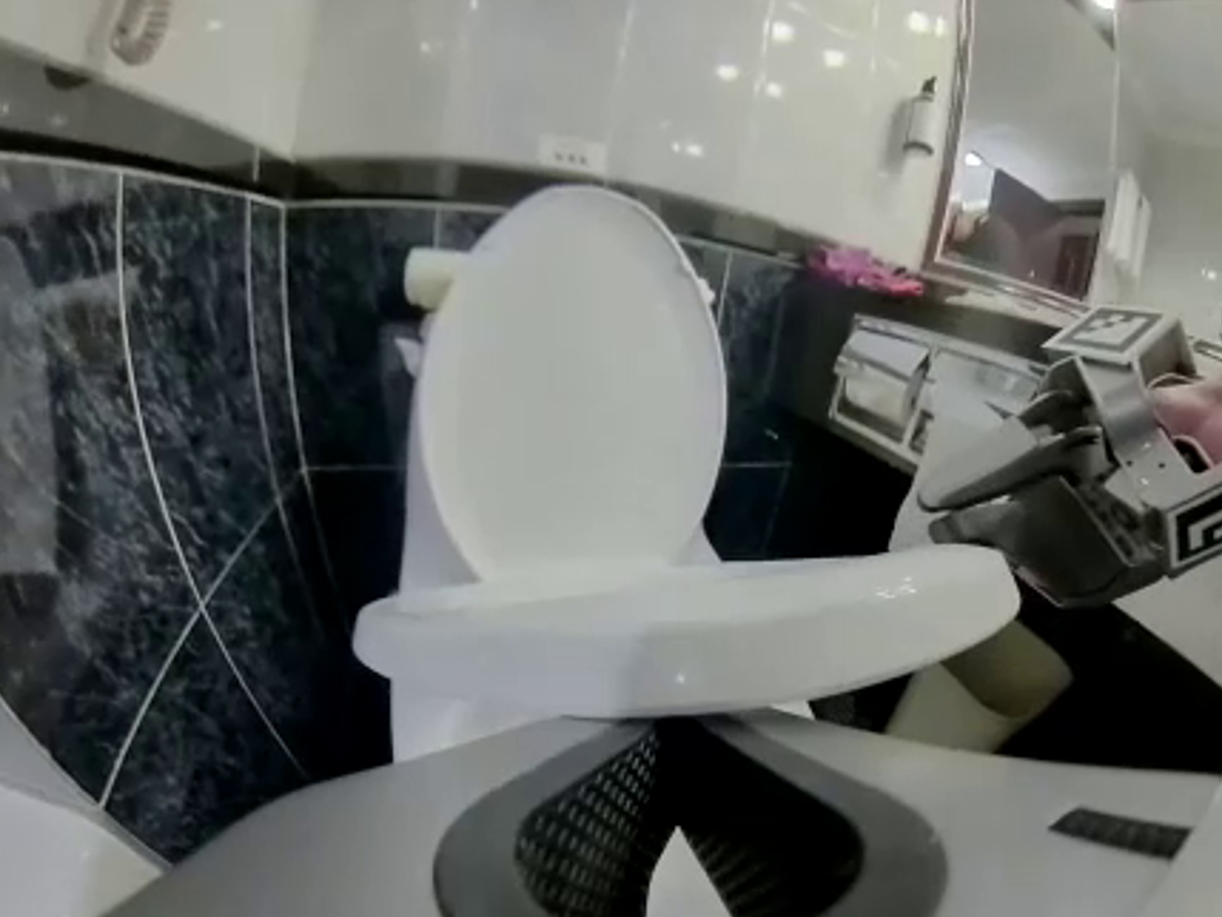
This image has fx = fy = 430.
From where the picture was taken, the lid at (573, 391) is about 47.2 cm away.
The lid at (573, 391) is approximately 34.7 cm in width.
